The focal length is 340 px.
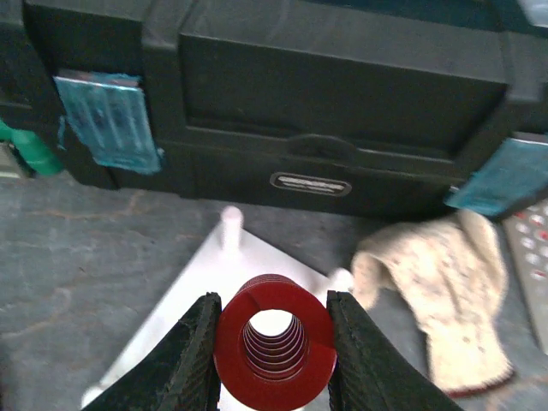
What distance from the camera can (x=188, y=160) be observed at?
24.6 centimetres

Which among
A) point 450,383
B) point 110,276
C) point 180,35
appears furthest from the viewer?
point 110,276

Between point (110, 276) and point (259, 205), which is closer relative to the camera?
point (110, 276)

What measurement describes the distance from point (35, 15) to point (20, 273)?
0.191 m

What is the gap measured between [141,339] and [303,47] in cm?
21.1

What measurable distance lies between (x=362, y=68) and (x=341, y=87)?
1.6 cm

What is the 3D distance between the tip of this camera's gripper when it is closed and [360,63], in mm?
132

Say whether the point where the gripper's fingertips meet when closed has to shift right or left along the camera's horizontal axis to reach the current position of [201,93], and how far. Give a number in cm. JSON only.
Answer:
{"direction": "left", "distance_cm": 4.5}

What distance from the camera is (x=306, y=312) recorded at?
0.083 meters

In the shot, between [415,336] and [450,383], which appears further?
[415,336]

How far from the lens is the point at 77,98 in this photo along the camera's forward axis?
0.615 feet

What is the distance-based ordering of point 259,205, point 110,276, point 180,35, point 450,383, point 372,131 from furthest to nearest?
point 259,205 → point 110,276 → point 450,383 → point 372,131 → point 180,35

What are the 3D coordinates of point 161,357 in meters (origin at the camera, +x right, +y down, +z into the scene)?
(-0.023, 0.029, 0.064)

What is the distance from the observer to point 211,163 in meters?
0.251

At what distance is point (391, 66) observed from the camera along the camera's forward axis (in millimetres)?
164

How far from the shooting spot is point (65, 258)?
266 millimetres

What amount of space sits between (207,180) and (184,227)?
4.9 centimetres

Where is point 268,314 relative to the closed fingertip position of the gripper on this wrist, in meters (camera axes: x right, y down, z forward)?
(-0.008, 0.036, 0.125)

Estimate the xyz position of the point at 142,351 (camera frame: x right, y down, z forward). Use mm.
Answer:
(-93, 97, 226)

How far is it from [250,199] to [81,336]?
0.166 meters

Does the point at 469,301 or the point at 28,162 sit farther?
the point at 28,162

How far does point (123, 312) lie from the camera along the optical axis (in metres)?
0.250

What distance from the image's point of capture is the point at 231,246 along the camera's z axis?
0.260 m

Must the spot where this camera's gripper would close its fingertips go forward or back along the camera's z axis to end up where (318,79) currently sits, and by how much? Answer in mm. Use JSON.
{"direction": "forward", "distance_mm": 81}

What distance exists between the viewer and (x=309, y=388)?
0.080 m

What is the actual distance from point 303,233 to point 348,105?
0.452ft

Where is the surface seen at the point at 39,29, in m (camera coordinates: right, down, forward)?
(-0.121, -0.090, 0.166)
